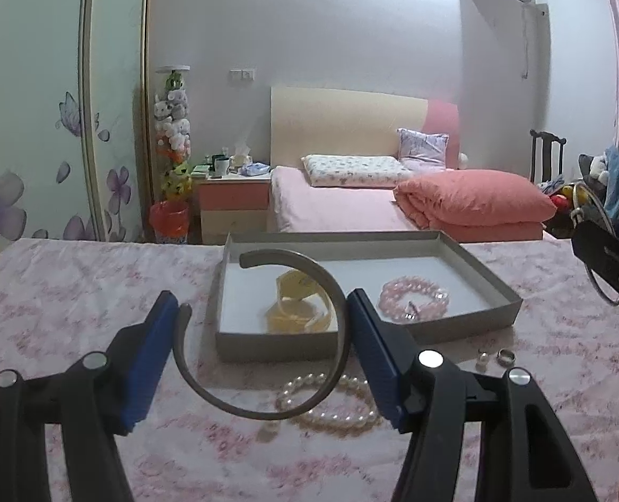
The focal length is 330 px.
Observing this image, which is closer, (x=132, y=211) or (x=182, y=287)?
(x=182, y=287)

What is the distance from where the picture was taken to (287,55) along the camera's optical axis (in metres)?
1.932

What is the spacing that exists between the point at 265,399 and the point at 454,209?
45.88 inches

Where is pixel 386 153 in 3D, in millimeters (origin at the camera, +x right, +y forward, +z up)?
(573, 2240, 686)

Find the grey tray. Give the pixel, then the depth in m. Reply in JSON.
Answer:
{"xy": [465, 260], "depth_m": 0.422}

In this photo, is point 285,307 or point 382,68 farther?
point 382,68

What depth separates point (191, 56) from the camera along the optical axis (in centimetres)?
182.1

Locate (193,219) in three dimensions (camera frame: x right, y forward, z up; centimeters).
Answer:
(-77.4, 207.7, 20.5)

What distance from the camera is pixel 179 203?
1.970 m

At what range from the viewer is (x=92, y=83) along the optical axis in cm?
112.3

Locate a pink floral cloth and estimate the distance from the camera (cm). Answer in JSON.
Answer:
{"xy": [53, 320], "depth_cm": 26.2}

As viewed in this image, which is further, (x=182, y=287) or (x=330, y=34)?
(x=330, y=34)

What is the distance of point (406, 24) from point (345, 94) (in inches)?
31.55

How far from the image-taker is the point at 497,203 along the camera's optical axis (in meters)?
1.206

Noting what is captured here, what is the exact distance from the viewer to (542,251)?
0.511 meters

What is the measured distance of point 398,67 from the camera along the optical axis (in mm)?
2074

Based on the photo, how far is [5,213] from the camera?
67.9 cm

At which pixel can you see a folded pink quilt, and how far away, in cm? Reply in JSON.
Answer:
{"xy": [471, 202], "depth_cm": 120.0}

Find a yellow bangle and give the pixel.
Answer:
(296,307)

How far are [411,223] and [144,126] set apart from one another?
1.803 m

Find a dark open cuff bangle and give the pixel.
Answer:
(331, 295)

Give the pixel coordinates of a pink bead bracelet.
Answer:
(412,297)

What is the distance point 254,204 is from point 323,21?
54.69 inches
